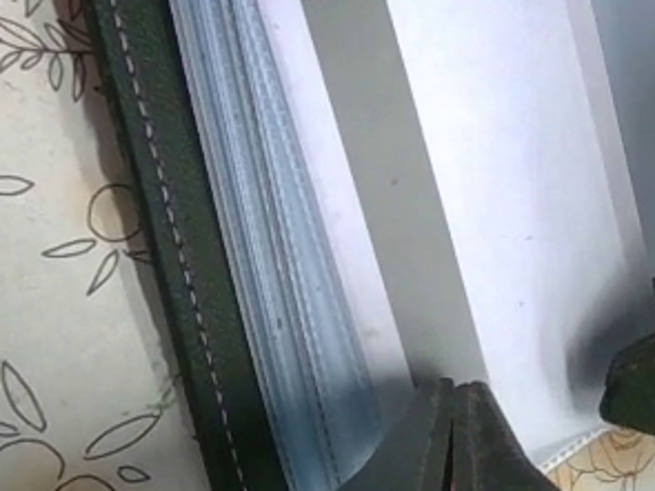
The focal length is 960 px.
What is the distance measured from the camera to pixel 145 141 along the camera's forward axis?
0.137 meters

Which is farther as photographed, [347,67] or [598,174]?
[598,174]

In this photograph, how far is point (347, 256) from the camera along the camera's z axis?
0.474ft

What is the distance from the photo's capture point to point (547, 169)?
0.159 metres

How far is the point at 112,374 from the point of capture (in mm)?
136

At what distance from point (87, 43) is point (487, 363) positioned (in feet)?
0.252

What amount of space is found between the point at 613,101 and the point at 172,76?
3.12 inches

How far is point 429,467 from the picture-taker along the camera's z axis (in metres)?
0.104

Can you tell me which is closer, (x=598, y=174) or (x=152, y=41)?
(x=152, y=41)

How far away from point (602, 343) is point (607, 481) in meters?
0.041

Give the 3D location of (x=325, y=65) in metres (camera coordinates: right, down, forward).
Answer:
(0.000, -0.026, 0.141)

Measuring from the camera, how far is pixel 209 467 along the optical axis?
0.141 meters

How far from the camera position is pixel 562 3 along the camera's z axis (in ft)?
0.526

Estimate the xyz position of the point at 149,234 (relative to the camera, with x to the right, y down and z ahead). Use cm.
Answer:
(-2.4, -0.1, 13.8)

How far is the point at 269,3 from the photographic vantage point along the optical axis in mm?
138

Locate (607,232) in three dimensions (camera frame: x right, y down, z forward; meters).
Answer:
(0.050, -0.002, 0.165)

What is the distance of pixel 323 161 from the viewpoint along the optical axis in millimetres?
142

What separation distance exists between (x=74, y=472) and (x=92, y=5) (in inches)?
2.46

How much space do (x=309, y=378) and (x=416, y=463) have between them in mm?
41

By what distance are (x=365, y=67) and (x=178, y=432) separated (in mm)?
60
